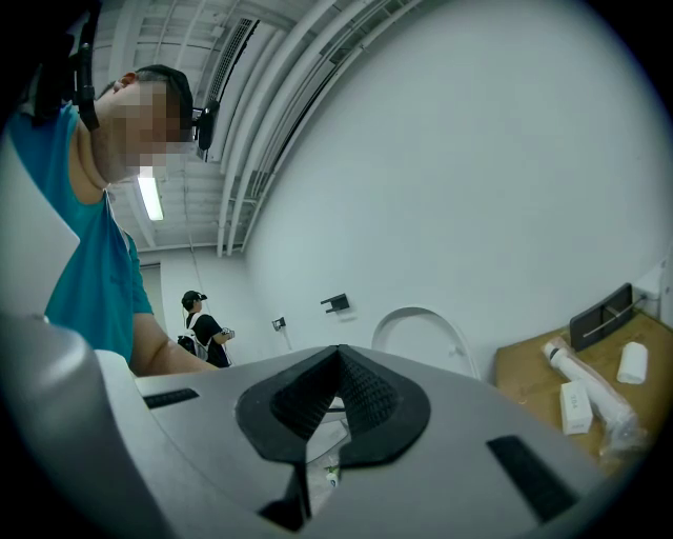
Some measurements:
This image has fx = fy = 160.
Operator: Could you estimate how far pixel (237, 137) is from the camera? Tell me briefly.
Robot: Along the camera's viewing axis, pixel (237, 137) is 38.9 in out.
Operator: distance camera pixel (391, 285)
Tell me briefly.
Robot: The range from the camera to pixel (391, 285) is 30.9 in.
Operator: Is it the case that pixel (329, 261) is closer to the camera than pixel (375, 252)?
Robot: No
Operator: What's the z-distance of pixel (452, 304) from the camera? Tell me briefly.
Robot: Pixel (452, 304) is at a depth of 22.8 in.
Operator: How far into the scene is pixel (320, 167), counting from the camera? Tell me briefly.
Robot: From the lens, pixel (320, 167) is about 42.4 in away.
